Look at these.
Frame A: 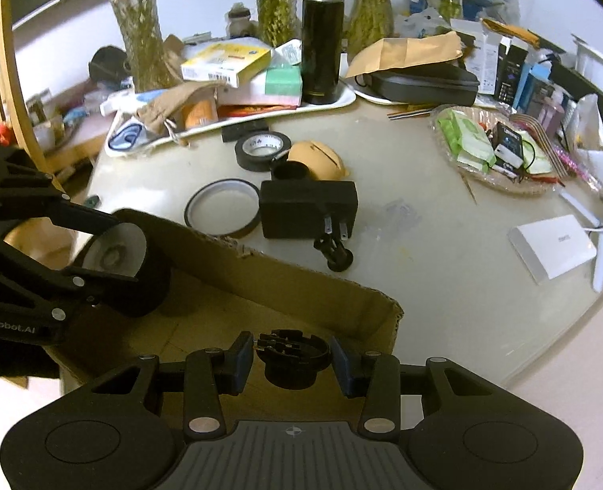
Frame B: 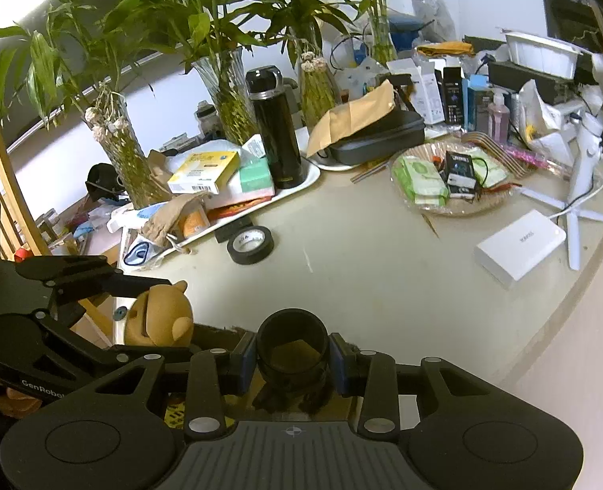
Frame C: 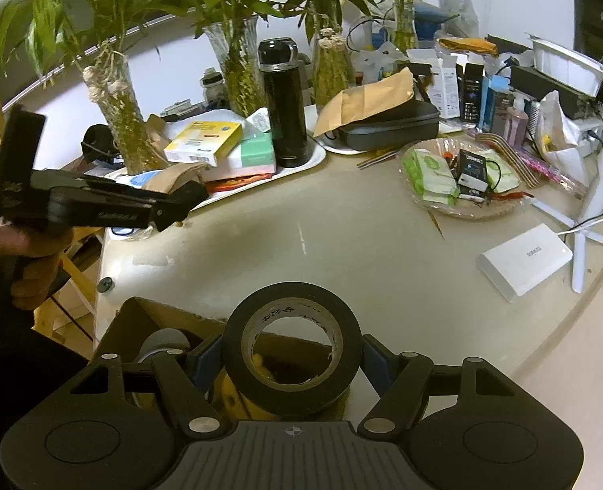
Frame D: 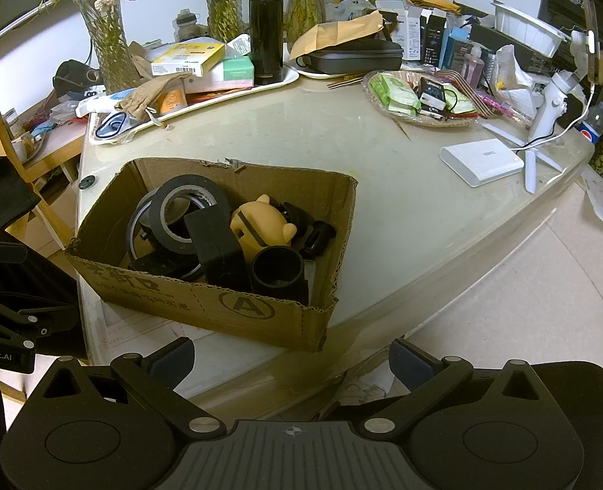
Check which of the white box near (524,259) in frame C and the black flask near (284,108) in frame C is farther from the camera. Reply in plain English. Farther: the black flask
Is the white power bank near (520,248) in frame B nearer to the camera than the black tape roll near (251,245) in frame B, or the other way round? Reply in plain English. The white power bank.
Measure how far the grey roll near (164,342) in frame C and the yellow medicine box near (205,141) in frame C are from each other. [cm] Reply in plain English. roughly 35.0 cm
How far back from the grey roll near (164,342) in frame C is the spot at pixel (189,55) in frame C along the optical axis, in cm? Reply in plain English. Estimated 60.2 cm.
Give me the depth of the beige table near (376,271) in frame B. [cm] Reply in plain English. Approximately 38.7 cm.
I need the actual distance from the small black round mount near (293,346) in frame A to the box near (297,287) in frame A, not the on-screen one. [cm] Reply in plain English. Straight line: 7.3 cm.
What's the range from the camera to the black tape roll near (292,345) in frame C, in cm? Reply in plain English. I'd estimate 23.3 cm.
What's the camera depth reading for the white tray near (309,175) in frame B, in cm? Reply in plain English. Roughly 59.8 cm.
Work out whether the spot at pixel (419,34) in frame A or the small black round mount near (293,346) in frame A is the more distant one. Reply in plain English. The spot at pixel (419,34) in frame A is further.
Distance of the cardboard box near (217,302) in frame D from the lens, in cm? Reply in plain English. 19.3 cm.
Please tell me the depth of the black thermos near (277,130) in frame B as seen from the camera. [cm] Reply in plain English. Estimated at 51.7 cm.
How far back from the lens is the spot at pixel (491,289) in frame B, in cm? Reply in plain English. That's 31.9 cm.
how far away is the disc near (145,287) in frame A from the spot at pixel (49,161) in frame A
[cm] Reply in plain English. ~79.6 cm
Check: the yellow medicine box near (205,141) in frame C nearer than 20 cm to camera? No.
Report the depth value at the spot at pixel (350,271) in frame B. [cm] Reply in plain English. 39.7 cm, roughly.
